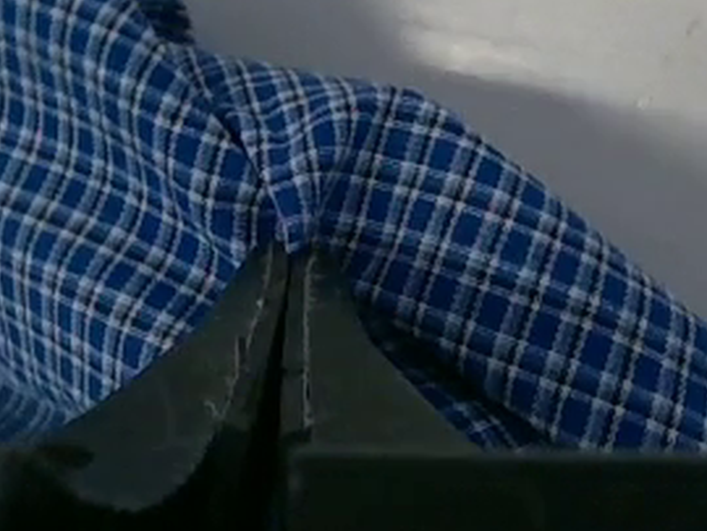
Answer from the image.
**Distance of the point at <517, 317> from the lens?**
approximately 0.155m

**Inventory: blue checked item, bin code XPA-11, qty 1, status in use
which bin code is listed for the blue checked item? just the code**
XPA-11

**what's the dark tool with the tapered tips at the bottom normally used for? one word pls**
Gripping

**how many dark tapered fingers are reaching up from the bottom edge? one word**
Two

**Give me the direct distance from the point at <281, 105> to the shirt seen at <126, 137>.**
approximately 0.030m

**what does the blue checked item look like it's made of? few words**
Woven fabric

